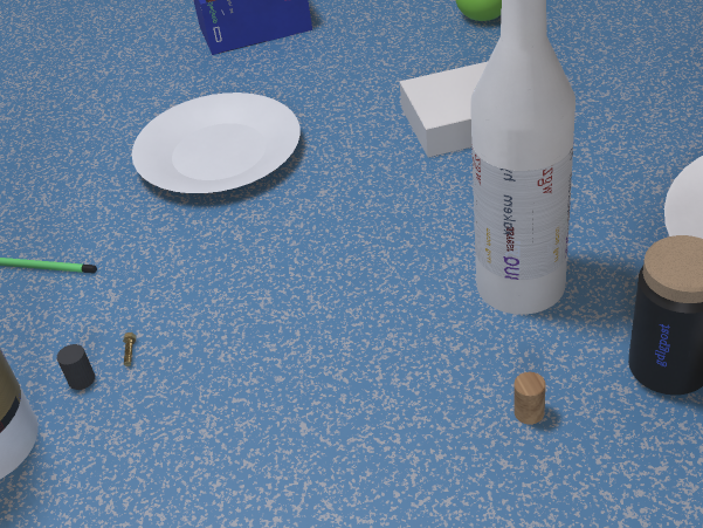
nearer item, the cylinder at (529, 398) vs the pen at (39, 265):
the cylinder
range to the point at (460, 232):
900 millimetres
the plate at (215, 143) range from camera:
1035 millimetres
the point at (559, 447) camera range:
718 millimetres
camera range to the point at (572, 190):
927 millimetres
